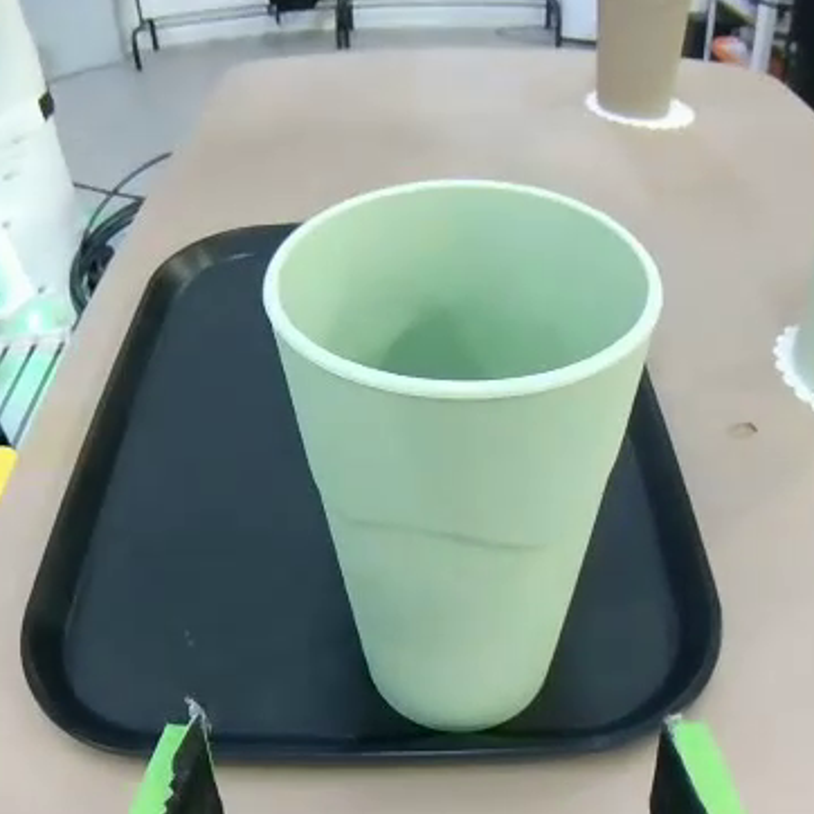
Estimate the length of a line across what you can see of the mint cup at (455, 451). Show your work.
Real size ≈ 7.3 cm
Opposite edges: (320, 489), (630, 404)
Size in the image = √((630 − 320)² + (489 − 404)²) = 321 px
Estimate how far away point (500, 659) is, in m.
0.235
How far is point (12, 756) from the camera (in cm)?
26.7
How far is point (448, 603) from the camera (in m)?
0.208
